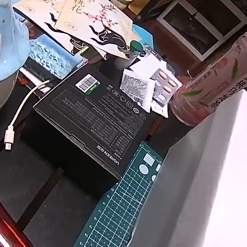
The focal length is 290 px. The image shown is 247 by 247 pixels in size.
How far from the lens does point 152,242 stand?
0.661 feet

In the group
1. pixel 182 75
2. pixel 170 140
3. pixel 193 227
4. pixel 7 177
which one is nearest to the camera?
pixel 193 227

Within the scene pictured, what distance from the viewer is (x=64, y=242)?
22.7 cm

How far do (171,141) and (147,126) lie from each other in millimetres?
97

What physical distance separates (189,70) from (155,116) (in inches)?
57.41

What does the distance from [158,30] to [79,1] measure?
157.1 cm

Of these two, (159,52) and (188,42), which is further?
(188,42)

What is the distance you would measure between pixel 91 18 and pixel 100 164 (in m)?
0.218

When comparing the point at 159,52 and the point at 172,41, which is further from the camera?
the point at 172,41

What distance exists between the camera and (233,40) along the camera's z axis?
177.4 centimetres

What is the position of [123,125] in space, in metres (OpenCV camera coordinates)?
(0.000, 0.002, 0.285)

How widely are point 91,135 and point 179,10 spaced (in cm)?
184.2

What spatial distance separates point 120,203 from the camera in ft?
0.915

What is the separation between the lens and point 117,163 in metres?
0.251

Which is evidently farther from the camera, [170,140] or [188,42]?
[188,42]

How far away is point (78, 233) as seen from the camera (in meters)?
0.238

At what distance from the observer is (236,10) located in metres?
1.690

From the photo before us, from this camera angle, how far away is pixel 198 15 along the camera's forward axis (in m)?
1.828

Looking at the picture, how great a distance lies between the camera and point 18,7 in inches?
12.33

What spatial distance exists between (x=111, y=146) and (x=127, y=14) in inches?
63.65

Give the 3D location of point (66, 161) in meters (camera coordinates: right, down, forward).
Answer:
(-0.053, 0.033, 0.258)

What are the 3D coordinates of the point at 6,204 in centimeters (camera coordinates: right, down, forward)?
(-10.2, 6.1, 22.0)

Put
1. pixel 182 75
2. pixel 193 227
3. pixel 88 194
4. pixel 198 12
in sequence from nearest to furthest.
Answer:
pixel 193 227
pixel 88 194
pixel 182 75
pixel 198 12
